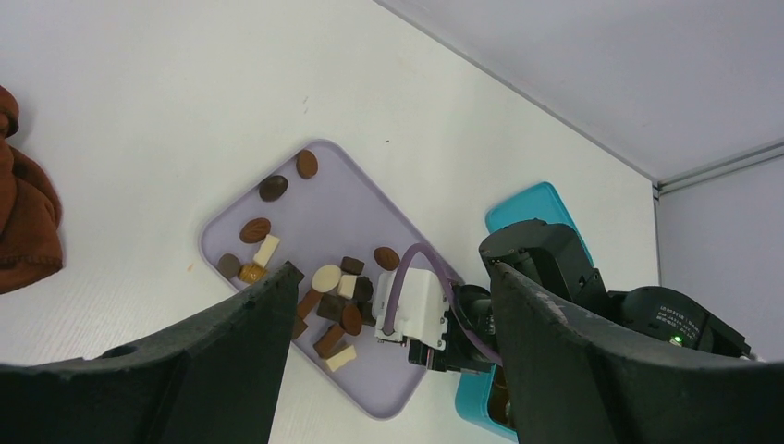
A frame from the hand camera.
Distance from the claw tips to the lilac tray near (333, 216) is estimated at 14.2 inches.
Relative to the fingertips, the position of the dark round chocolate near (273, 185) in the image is higher.
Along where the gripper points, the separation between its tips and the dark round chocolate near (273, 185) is 9.6 inches.
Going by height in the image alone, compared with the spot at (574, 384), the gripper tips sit higher.
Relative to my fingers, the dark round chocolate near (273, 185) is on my left.
